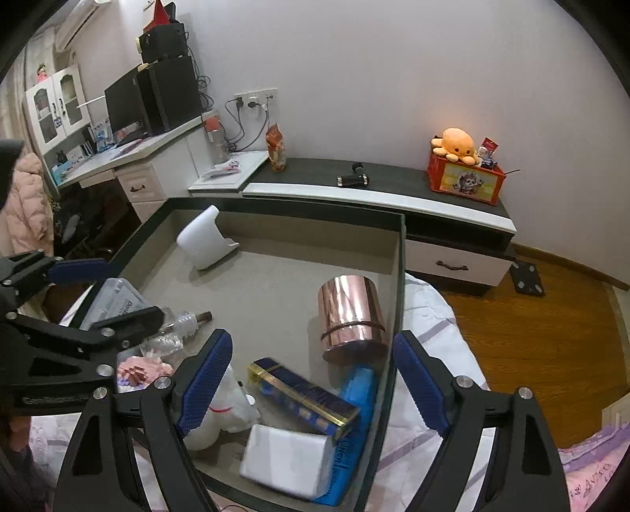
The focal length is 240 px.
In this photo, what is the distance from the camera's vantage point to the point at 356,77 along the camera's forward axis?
79.3cm

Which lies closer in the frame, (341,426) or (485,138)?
(341,426)

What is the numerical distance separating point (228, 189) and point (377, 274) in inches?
35.75

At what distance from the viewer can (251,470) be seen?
101 mm

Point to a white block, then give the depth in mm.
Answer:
(288, 460), 103 mm

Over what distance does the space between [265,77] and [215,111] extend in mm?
339

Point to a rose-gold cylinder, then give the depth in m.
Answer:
[350,311], 0.154 m

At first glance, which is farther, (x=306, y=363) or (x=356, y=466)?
(x=306, y=363)

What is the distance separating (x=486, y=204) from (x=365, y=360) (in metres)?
1.04

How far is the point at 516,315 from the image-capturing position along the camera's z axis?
34.27 inches

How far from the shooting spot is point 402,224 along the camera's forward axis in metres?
0.19

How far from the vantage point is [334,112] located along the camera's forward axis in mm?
947

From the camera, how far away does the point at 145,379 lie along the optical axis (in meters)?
0.14

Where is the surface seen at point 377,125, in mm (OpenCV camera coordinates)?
(304, -661, 941)

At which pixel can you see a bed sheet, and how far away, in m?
(453, 348), 0.168 m

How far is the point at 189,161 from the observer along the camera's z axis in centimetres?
97.9

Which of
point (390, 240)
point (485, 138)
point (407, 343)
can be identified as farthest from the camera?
point (485, 138)

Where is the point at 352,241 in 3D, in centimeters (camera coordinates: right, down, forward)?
(4.1, -2.7, 23.2)

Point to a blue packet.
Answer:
[357,398]

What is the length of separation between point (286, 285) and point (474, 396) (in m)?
0.19

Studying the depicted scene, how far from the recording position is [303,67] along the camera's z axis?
80.5 centimetres
